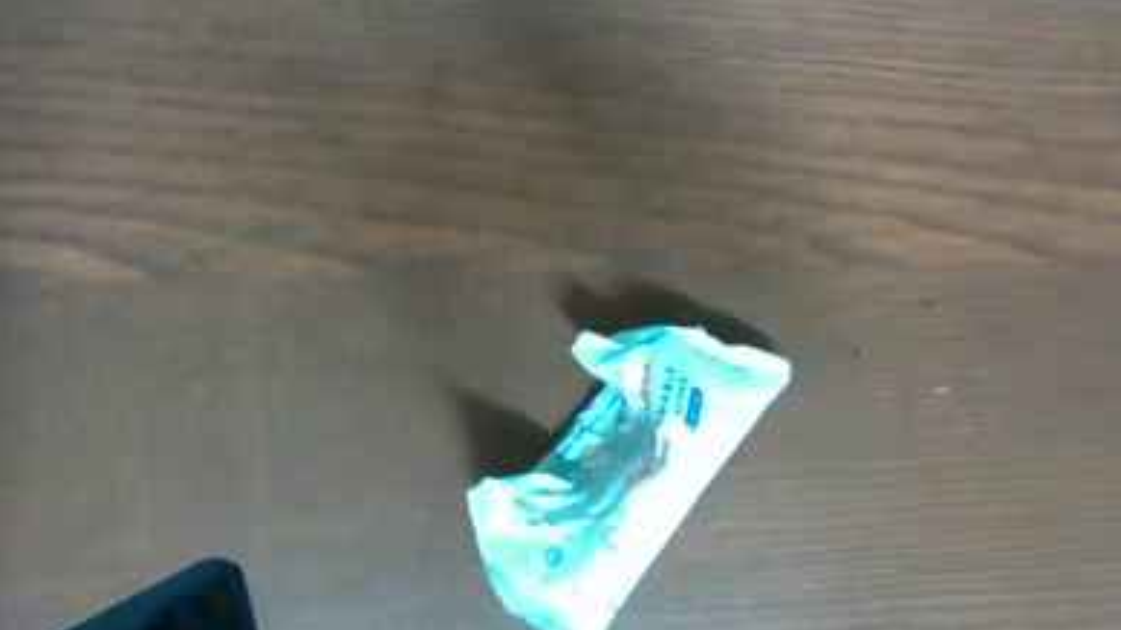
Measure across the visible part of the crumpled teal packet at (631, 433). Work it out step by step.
Actual size ≈ 11.0 cm
Edges: (507, 612), (704, 330)
Size in pixels = √((704 − 507)² + (612 − 330)²) = 344 px
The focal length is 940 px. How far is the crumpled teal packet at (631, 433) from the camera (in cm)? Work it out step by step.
Distance from the camera = focal length × actual size / size in pixels = 940 × 11.0 / 344 = 30.1 cm
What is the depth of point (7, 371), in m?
0.30
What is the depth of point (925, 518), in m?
0.36
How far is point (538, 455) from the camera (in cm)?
33.4
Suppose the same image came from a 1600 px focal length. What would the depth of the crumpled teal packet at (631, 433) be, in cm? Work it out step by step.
Distance from the camera = focal length × actual size / size in pixels = 1600 × 11.0 / 344 = 51.2 cm
